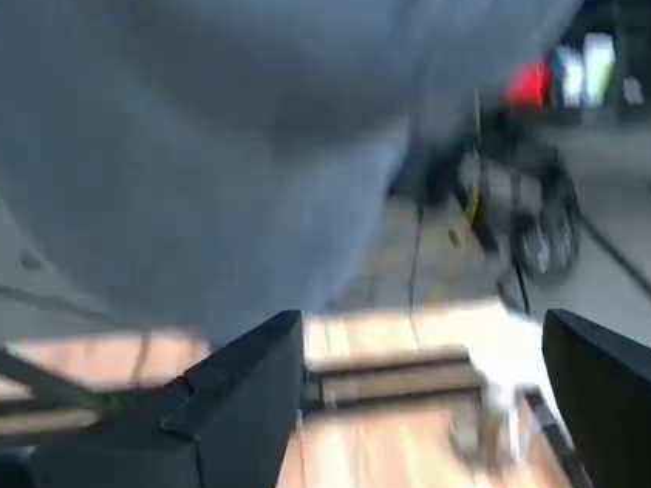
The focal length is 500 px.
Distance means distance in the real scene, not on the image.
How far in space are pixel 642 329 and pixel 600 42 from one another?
1257mm

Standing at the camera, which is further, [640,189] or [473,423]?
[640,189]

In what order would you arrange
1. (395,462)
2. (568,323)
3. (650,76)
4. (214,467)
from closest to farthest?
(214,467), (568,323), (395,462), (650,76)

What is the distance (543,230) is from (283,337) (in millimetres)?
2168

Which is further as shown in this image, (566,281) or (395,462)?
(566,281)

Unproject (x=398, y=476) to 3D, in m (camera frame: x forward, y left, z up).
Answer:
(0.581, -0.086, -0.274)

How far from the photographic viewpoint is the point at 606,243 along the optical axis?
8.447ft

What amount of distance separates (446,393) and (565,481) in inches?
7.04

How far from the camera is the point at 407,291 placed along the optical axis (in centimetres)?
227.2

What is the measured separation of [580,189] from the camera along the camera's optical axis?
10.335ft

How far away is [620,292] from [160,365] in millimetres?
2194

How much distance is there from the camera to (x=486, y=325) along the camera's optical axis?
21.90 inches

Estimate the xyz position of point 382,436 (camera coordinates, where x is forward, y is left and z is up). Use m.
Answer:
(0.629, -0.074, -0.244)

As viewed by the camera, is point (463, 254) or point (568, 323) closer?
point (568, 323)

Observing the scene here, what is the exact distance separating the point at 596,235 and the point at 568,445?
2.403 meters

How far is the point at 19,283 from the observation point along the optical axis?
249.7cm

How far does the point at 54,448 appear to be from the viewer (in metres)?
0.039

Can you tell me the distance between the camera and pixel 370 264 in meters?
2.445

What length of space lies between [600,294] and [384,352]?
1.893 meters

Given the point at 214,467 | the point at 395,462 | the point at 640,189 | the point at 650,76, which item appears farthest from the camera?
the point at 640,189

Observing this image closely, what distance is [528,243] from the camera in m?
2.014

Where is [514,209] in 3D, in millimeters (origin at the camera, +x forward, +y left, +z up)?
(2060, -808, 149)

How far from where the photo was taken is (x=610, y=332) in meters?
0.086
